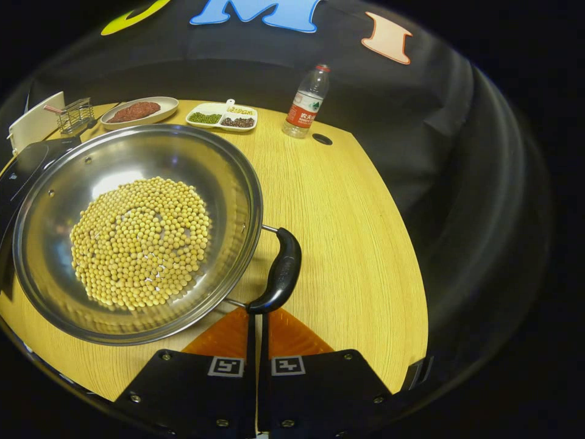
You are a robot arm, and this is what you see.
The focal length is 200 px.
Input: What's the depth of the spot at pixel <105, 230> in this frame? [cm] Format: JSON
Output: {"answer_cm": 13.9}
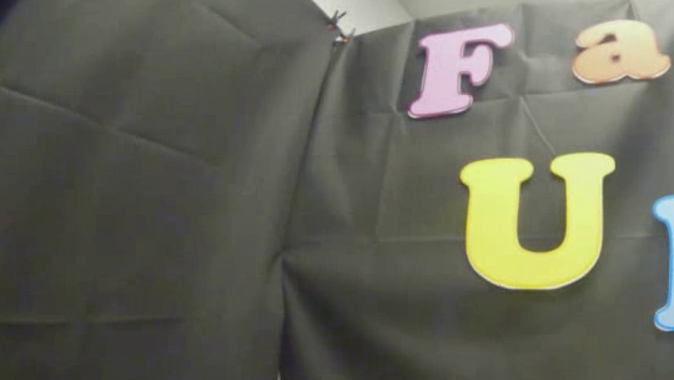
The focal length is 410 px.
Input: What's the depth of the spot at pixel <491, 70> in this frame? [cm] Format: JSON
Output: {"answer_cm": 102.2}
